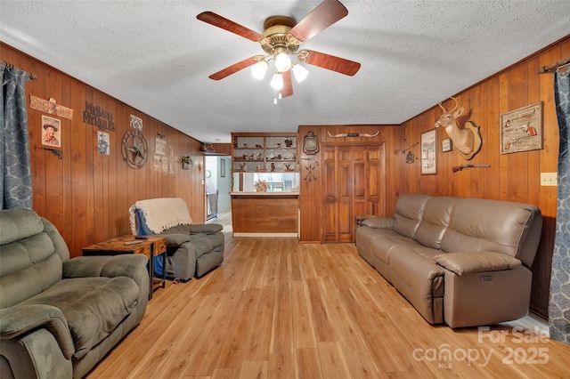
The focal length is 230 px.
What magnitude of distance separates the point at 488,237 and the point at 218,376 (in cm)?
257

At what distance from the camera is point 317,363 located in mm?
1635

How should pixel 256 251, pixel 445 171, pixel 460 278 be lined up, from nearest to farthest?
pixel 460 278 → pixel 445 171 → pixel 256 251

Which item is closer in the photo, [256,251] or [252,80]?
[252,80]

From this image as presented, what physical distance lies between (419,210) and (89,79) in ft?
14.8

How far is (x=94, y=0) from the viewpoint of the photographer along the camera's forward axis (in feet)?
4.90

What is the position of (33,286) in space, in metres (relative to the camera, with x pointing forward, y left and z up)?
(1.64, 1.76, -0.68)

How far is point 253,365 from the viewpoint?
1618mm

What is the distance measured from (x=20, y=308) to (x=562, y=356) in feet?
11.3

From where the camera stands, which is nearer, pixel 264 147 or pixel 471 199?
pixel 471 199

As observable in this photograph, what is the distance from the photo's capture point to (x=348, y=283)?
2.93 metres

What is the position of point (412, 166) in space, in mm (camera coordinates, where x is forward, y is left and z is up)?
(4398, -2394, 425)

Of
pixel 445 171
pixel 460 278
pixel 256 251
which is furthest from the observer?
pixel 256 251

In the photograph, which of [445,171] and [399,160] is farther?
[399,160]

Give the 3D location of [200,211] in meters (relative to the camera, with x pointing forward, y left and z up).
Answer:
(6.41, 2.30, -0.60)

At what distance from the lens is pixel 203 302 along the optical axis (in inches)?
97.8

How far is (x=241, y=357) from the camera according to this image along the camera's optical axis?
5.57 ft

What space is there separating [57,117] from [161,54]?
4.46ft

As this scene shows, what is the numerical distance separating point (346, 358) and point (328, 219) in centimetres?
332

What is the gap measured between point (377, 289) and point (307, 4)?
112 inches

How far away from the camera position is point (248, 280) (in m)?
3.03

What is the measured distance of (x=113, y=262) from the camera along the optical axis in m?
2.04

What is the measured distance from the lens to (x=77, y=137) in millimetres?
2652
